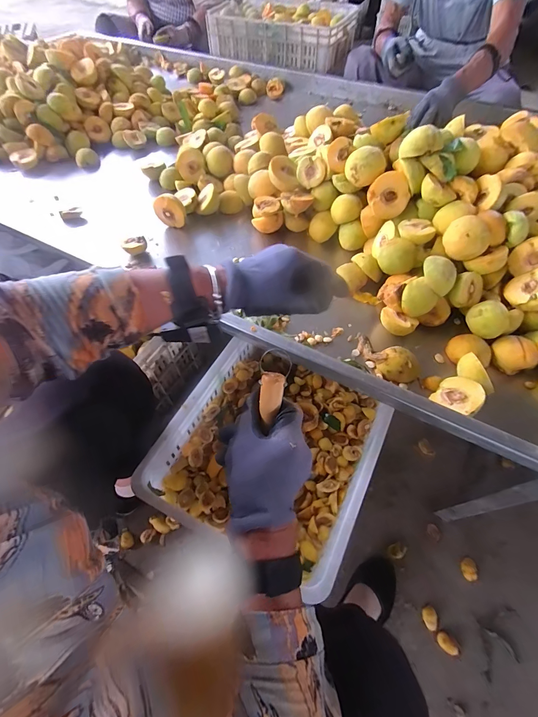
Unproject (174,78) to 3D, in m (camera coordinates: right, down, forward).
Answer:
(-0.385, -1.144, 1.317)

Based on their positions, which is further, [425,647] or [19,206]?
[19,206]

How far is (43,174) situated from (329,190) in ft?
2.622

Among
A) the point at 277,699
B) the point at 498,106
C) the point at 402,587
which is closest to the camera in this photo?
the point at 277,699

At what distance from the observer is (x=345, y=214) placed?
25.55 inches

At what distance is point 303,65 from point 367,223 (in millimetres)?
1060

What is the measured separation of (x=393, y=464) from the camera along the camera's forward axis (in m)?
0.839

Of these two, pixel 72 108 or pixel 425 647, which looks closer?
pixel 425 647

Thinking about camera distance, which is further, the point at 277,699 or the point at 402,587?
the point at 402,587

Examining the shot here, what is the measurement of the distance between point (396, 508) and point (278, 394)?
2.155 ft

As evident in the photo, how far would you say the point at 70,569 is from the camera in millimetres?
227

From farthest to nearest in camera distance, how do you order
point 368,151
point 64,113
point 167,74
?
point 167,74, point 64,113, point 368,151

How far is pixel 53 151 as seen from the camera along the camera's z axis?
90.5 centimetres

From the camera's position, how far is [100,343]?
0.320 m

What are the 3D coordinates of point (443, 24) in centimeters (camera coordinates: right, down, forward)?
(59.2, -113.5, 110.1)

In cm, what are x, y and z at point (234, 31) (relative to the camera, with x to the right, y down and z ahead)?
(-13.1, -124.2, 122.6)

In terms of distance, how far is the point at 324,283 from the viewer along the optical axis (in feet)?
1.221

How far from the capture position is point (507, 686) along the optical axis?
633 mm

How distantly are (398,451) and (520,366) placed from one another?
43.4 cm

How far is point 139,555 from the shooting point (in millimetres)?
735

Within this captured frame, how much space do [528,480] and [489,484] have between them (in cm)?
12.0

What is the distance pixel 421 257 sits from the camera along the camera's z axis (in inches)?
22.62

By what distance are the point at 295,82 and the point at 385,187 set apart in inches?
35.42
